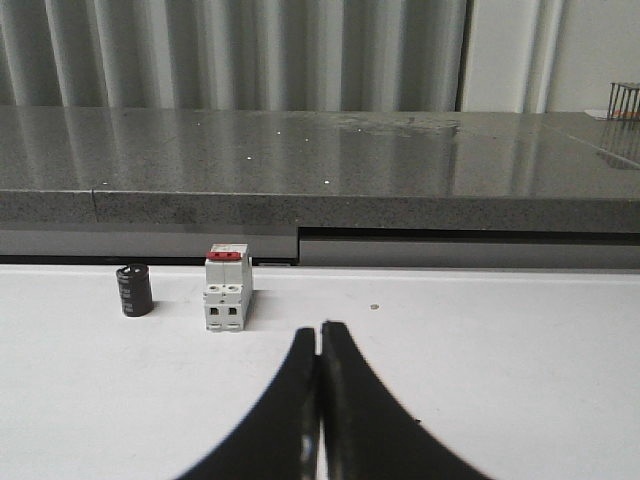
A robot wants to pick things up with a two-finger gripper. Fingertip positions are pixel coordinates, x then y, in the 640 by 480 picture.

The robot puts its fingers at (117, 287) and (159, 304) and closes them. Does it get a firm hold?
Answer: Yes

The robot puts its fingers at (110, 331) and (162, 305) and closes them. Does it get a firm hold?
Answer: No

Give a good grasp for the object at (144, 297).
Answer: [[108, 301], [162, 291]]

